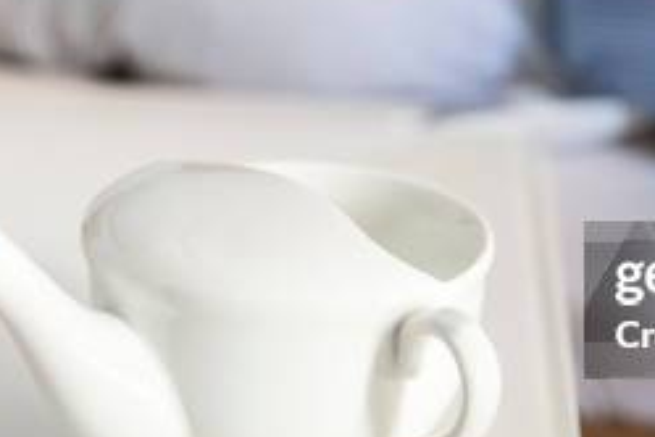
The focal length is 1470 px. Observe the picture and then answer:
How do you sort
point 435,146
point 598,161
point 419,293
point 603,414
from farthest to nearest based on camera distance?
point 598,161, point 435,146, point 603,414, point 419,293

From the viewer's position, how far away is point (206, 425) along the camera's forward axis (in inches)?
11.1

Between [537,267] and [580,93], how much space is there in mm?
341

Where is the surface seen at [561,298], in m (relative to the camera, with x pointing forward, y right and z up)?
(0.34, 0.05, -0.02)

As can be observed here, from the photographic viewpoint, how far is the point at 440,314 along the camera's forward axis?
0.88ft

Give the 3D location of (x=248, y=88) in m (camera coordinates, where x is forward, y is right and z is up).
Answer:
(0.67, -0.04, 0.06)

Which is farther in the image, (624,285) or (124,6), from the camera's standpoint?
(124,6)

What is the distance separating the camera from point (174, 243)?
28 cm

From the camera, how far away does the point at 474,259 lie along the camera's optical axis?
29 centimetres

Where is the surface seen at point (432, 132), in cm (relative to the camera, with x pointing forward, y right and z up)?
(49, 4, 3)

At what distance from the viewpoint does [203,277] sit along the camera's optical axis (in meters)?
0.27

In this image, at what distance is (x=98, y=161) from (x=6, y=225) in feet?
0.16

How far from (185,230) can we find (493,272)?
0.24 feet

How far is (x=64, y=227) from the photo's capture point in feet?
1.06

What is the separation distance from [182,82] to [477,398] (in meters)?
0.44

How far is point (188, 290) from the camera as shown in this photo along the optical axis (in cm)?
27

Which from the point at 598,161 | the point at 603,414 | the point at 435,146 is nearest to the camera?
the point at 603,414

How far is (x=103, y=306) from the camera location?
0.28m

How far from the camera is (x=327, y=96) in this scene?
0.67m

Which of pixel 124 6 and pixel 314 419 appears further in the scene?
pixel 124 6

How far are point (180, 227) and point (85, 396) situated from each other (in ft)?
0.12

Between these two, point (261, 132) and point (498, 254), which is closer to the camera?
point (498, 254)

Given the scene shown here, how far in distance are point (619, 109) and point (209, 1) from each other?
0.19 meters
